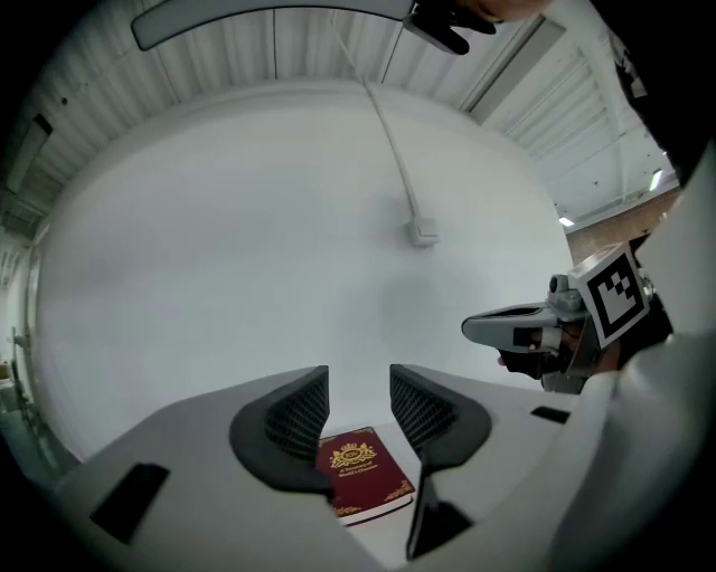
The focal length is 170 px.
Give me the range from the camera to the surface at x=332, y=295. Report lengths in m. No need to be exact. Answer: 0.45 m.
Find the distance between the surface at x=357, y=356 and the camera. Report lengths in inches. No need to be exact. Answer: 17 in.
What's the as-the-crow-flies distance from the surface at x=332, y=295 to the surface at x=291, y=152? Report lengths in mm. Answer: 530 mm.
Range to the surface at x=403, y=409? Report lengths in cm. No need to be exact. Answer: 9 cm.
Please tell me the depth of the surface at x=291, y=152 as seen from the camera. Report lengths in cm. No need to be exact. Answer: 49 cm.
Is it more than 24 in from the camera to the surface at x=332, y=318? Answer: No.
